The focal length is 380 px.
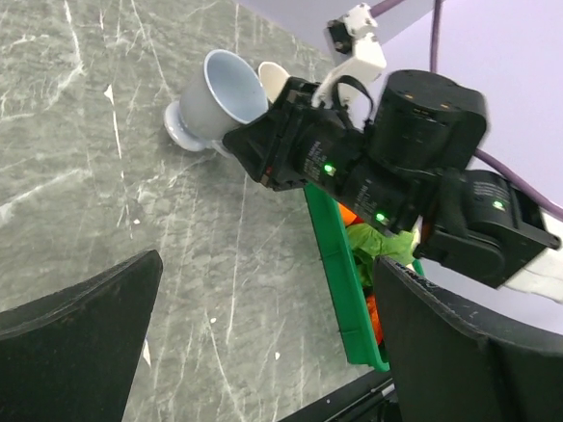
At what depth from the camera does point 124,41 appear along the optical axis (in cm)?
49.2

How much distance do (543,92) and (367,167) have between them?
0.61 metres

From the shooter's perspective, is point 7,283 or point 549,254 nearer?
point 549,254

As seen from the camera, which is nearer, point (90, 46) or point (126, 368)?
point (126, 368)

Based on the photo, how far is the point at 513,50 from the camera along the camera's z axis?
2.416ft

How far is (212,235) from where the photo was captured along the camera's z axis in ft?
1.58

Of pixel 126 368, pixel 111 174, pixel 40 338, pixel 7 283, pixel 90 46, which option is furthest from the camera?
pixel 90 46

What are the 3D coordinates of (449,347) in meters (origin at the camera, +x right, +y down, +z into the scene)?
(0.037, 0.030, 0.081)

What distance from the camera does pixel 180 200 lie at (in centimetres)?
46.6

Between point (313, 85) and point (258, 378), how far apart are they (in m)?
0.34

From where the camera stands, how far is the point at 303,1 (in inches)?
30.14

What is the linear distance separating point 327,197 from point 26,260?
0.42 m

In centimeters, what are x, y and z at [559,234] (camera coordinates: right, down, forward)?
(19.6, 1.7, 26.4)

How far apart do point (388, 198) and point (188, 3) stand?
52.7cm

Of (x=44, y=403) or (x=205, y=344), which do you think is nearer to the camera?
(x=44, y=403)

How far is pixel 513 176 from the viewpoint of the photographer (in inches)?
11.73

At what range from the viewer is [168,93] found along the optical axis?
0.52 meters

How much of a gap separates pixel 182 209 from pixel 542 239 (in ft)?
1.20

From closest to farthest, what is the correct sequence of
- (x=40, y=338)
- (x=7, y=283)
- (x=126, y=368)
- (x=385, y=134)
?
(x=40, y=338)
(x=126, y=368)
(x=385, y=134)
(x=7, y=283)

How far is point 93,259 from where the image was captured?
36.6 cm

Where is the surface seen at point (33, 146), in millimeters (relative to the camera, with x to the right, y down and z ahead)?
(-242, -62, 364)

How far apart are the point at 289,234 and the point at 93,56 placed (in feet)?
1.16

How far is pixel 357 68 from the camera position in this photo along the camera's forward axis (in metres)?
0.30
